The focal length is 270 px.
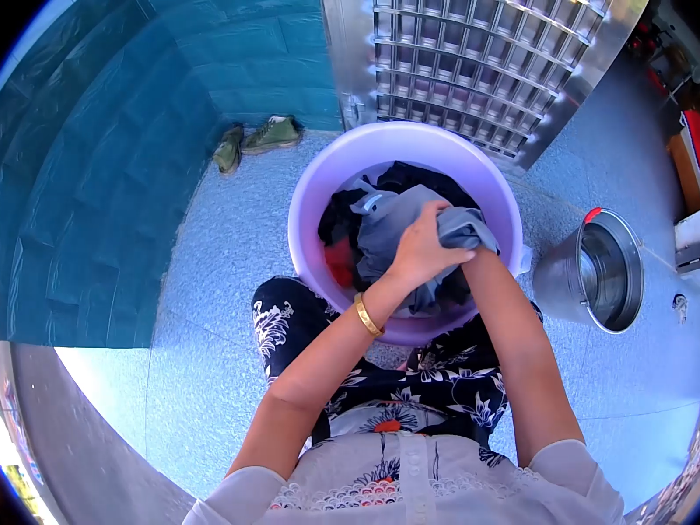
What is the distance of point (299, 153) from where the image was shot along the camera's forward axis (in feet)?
2.93

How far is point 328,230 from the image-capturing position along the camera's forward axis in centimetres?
71.6

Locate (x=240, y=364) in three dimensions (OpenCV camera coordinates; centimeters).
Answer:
(-34.7, 31.8, 75.0)

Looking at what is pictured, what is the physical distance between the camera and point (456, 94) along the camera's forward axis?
58.1 cm

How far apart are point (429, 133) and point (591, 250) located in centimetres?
58.0

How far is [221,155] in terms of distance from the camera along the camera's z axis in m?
0.83

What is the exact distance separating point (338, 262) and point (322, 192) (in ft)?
0.64

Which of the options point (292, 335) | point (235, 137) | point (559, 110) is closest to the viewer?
point (292, 335)

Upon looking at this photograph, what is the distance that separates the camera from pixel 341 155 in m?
0.68

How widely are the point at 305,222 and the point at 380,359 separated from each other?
421mm

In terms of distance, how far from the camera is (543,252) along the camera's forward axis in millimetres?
723

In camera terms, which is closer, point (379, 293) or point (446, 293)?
point (379, 293)

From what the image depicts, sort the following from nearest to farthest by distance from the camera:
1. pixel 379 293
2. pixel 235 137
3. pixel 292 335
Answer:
pixel 379 293 → pixel 292 335 → pixel 235 137

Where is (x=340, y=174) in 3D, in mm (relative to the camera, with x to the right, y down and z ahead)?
(-27, -245, 719)

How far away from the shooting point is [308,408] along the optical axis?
0.928 feet

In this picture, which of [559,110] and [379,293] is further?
[559,110]

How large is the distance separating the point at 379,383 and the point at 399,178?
580mm

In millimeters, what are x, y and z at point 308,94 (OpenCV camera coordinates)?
(-132, -521, 709)

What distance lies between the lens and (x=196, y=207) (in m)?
0.89

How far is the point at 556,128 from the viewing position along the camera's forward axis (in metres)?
0.50

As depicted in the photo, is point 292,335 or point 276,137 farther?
point 276,137

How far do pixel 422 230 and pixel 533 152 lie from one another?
0.65 m

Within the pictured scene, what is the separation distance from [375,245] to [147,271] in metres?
0.78
